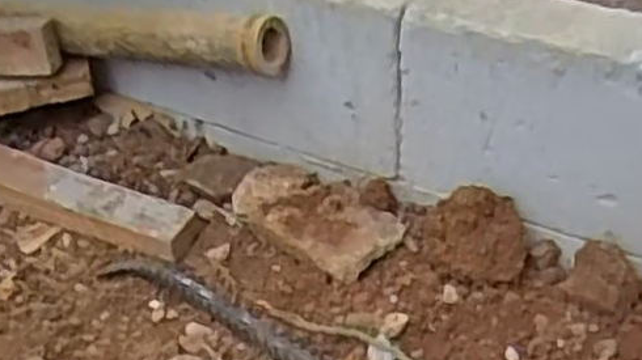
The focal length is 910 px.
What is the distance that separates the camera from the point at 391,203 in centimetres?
97.1

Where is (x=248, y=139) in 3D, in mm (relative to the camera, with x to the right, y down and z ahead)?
(-87, -48, 1094)

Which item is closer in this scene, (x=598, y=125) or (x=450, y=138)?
(x=598, y=125)

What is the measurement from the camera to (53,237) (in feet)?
3.284

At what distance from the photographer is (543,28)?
83.0 cm

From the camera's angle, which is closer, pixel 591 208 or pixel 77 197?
pixel 591 208

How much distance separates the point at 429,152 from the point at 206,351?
0.312 metres

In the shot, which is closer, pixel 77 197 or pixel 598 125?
pixel 598 125

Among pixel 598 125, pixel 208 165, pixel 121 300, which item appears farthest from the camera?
pixel 208 165

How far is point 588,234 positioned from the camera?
900 mm

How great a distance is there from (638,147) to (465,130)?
0.555 ft

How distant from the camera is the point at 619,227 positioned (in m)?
0.878

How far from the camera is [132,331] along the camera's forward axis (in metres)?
0.878

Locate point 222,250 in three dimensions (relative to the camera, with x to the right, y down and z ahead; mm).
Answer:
(-106, 76, 977)

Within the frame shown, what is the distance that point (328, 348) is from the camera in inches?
33.39

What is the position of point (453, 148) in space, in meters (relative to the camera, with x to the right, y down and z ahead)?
(0.136, -0.032, 0.936)

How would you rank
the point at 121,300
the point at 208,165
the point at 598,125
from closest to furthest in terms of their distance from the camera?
1. the point at 598,125
2. the point at 121,300
3. the point at 208,165

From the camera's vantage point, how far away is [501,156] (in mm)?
905

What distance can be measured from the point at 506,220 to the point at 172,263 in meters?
0.347

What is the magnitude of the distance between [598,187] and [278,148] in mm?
377

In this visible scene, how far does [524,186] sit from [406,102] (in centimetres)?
14.5

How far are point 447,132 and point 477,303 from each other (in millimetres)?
177

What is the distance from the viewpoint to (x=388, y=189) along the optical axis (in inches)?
38.31
